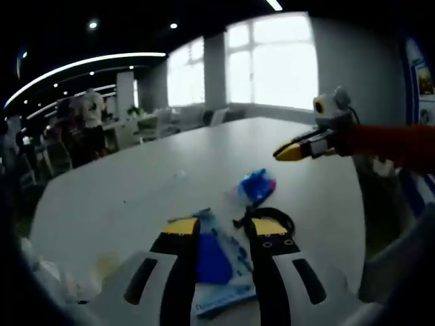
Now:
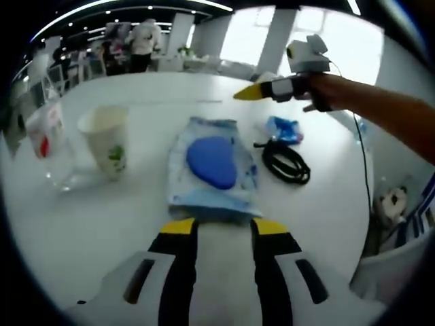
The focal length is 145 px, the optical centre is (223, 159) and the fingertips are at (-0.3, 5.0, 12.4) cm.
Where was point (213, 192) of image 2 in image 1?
[219, 289]
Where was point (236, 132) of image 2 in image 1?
[214, 221]
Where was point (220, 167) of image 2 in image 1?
[216, 263]
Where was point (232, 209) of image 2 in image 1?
[237, 299]
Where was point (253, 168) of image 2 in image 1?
[241, 250]
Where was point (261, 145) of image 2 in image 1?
[240, 222]
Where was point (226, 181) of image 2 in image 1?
[225, 274]
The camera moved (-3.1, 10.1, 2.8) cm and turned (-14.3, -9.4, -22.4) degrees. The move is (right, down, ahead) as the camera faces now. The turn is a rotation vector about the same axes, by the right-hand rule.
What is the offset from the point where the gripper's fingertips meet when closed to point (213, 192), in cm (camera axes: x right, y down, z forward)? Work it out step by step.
Same point in image 1: (219, 289)
Lens distortion: too large to triangulate
Depth ≈ 16.3 cm
Right of the camera = (x - centre x) * depth / focal length = (213 - 223) * 16.3 / 145 = -1.1 cm
Down from the camera = (y - centre y) * depth / focal length = (192 - 159) * 16.3 / 145 = 3.7 cm
Offset = (right, down, depth) - fingertips = (-1.1, 3.7, 16.3) - (-0.3, 5.0, 12.4) = (-0.8, -1.3, 3.9) cm
Is that point where the fingertips would close? no
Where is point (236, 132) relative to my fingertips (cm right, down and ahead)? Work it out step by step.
Same point in image 1: (214, 221)
Lens distortion: too large to triangulate
Depth ≈ 28.4 cm
Right of the camera ≈ 2.7 cm
Down from the camera ≈ -5.2 cm
Offset = (right, down, depth) - fingertips = (2.7, -5.2, 28.4) - (-0.3, 5.0, 12.4) = (3.0, -10.2, 16.0) cm
Is that point where the fingertips would close? no
